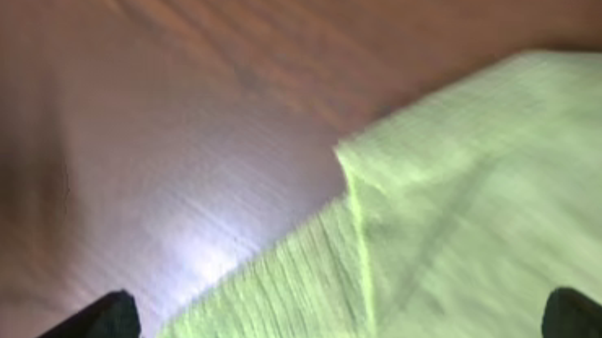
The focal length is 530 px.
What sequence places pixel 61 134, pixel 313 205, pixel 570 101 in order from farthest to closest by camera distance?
1. pixel 61 134
2. pixel 313 205
3. pixel 570 101

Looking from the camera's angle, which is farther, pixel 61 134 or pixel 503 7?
pixel 61 134

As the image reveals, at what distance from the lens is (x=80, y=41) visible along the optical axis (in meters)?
0.334

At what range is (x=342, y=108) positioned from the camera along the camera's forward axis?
0.286m

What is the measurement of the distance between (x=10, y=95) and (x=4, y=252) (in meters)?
0.104

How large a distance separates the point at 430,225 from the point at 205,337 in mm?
147

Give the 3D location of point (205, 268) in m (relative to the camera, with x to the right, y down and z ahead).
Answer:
(-0.055, 0.058, 0.317)

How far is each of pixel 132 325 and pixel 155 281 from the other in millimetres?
240

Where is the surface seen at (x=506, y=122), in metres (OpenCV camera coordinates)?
(0.104, -0.023, 0.259)

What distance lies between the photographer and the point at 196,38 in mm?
310

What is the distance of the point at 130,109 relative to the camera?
32.6cm

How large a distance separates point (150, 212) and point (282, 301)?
9.7cm

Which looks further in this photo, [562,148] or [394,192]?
[394,192]

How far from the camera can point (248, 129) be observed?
304 millimetres

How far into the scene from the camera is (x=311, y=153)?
0.961 ft

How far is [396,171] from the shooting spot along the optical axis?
0.911 ft

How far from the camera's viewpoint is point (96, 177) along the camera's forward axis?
1.105 feet

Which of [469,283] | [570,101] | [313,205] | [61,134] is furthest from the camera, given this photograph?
[61,134]

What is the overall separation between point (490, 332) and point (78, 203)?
0.255 metres

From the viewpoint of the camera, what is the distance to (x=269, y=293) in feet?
0.996

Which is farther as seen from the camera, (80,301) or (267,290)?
(80,301)

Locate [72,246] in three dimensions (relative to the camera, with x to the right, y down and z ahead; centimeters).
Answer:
(-14.4, 4.8, 34.6)

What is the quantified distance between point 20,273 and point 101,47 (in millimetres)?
159
